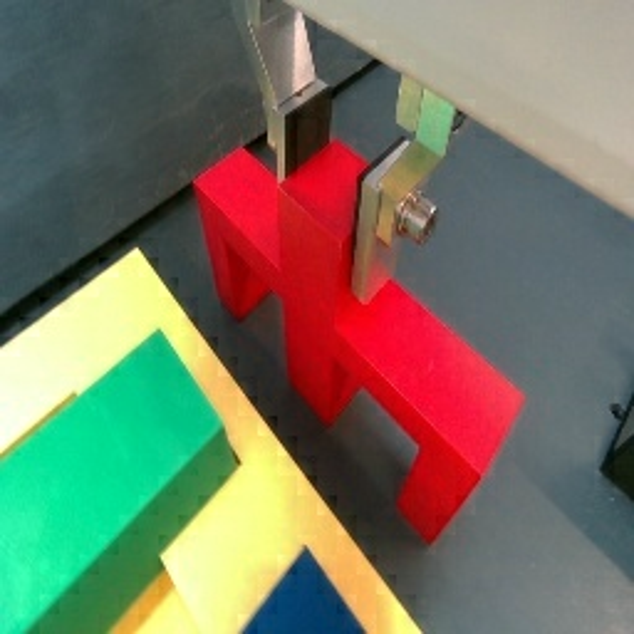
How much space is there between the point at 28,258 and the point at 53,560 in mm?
181

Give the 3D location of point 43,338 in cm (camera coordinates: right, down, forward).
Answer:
(-11.1, 0.6, 16.0)

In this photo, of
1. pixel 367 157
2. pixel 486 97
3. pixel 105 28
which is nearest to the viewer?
pixel 486 97

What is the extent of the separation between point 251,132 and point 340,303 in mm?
187

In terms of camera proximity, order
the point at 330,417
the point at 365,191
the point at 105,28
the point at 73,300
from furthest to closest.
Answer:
the point at 105,28 → the point at 330,417 → the point at 73,300 → the point at 365,191

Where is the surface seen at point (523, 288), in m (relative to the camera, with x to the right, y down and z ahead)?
(0.135, -0.015, 0.243)

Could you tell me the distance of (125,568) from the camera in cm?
11.1

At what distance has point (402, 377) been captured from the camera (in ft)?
0.492

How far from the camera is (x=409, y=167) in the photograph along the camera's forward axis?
0.392 ft

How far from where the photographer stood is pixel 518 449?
0.637 ft

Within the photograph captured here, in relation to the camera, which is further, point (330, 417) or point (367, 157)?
point (367, 157)

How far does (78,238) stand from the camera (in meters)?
0.240

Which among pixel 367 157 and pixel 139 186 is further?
pixel 367 157

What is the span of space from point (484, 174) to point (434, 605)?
0.768ft

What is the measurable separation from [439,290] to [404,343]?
96mm

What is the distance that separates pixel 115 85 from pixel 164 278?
99 millimetres

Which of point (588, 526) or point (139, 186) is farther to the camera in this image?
point (139, 186)

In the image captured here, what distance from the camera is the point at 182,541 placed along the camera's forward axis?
0.124m

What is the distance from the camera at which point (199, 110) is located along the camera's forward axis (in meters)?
0.278

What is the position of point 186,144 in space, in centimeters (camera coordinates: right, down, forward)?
(-8.7, -9.3, 27.4)

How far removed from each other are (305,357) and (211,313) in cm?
7.2

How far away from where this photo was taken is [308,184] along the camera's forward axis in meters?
0.147

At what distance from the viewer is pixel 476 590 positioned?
0.165 meters
